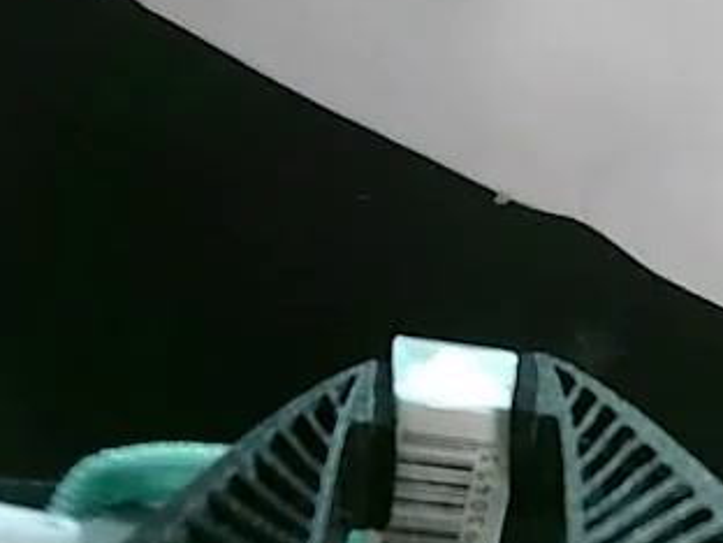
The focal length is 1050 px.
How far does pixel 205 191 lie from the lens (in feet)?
1.88

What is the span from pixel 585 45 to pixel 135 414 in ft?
0.83

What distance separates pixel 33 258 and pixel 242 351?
5.10 inches

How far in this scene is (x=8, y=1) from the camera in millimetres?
722

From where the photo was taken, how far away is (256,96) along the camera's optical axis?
0.63 meters

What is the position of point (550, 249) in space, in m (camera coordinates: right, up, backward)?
(0.094, 0.011, -0.518)

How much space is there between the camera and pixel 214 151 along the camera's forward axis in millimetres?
595

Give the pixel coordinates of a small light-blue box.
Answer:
(441, 532)

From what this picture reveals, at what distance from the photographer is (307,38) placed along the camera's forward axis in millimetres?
593

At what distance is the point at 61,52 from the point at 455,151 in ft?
0.89

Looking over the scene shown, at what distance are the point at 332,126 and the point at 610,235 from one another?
17.9cm

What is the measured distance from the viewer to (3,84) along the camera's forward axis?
0.66m

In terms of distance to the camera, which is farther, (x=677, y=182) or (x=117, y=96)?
(x=117, y=96)

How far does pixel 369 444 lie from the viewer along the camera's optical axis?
121 millimetres

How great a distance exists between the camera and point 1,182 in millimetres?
592

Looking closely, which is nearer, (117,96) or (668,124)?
(668,124)

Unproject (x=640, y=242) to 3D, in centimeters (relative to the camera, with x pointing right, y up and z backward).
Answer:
(13.6, 1.4, -50.1)
